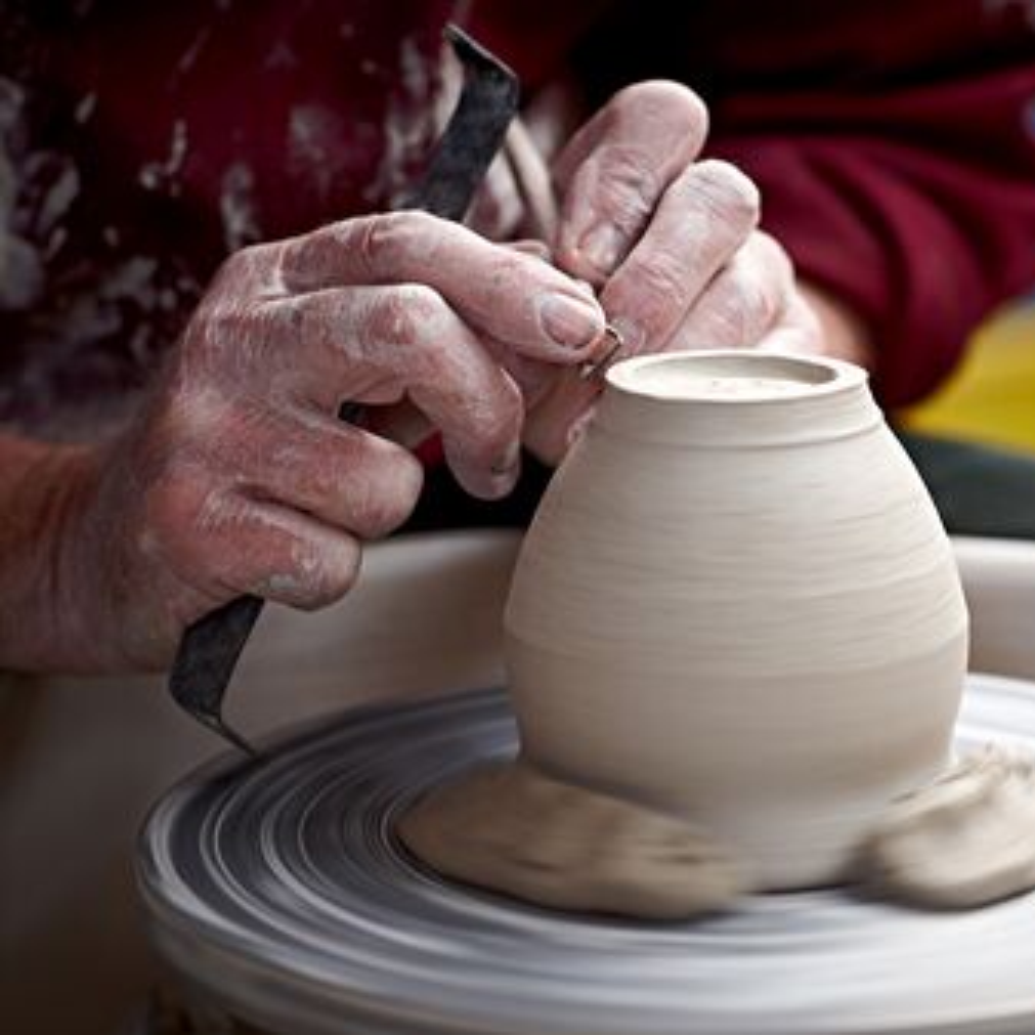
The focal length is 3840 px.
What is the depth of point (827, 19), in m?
1.283
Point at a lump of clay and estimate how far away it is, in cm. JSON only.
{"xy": [569, 846], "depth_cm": 93.5}
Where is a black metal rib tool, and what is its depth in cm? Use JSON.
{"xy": [431, 198], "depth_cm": 100.6}
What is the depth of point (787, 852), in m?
0.947
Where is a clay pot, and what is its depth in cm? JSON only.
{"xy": [741, 606], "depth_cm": 93.1}
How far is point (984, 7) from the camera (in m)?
1.288
